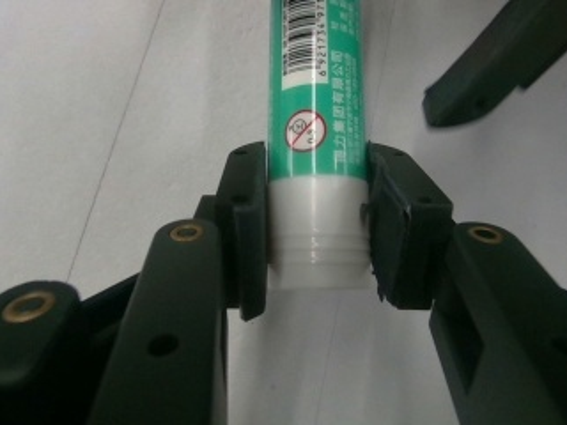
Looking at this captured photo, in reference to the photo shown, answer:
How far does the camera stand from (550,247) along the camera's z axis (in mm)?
139

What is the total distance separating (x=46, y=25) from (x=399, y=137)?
0.14 metres

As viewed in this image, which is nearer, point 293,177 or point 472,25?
point 293,177

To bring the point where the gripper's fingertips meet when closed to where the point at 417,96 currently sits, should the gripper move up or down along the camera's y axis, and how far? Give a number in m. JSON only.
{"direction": "up", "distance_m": 0.041}

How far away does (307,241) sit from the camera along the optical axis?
7.9cm

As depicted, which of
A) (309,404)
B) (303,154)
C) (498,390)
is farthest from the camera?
(309,404)

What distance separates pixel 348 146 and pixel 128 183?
0.09 m

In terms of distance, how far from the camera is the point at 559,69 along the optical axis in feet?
0.51

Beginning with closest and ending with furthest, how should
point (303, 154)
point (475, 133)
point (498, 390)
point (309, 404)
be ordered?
point (498, 390) < point (303, 154) < point (309, 404) < point (475, 133)

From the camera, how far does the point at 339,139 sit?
81mm

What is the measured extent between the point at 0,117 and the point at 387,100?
145 millimetres

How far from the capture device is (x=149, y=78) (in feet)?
0.48

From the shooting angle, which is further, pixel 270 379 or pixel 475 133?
pixel 475 133

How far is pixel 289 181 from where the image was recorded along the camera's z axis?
0.268 ft

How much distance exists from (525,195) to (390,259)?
97 millimetres

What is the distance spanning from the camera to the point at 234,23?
0.15 m

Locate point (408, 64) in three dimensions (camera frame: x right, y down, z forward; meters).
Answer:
(0.050, -0.059, 0.153)

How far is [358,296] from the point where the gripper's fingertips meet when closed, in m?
0.05

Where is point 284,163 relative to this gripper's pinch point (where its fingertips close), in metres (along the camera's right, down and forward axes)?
(-0.006, -0.006, -0.024)

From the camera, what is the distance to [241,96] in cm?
14.7

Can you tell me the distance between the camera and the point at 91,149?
0.14 metres

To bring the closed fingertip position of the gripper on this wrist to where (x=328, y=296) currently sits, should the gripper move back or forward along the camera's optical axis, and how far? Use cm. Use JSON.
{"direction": "forward", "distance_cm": 2.5}

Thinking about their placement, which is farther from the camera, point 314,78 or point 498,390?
point 314,78

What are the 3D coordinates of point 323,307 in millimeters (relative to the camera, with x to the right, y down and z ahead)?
(14, 33, 132)

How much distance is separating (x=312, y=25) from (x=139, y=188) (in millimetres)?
86

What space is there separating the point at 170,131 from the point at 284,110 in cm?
7.3

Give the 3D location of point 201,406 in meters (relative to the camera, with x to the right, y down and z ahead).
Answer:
(-0.009, 0.021, 0.042)
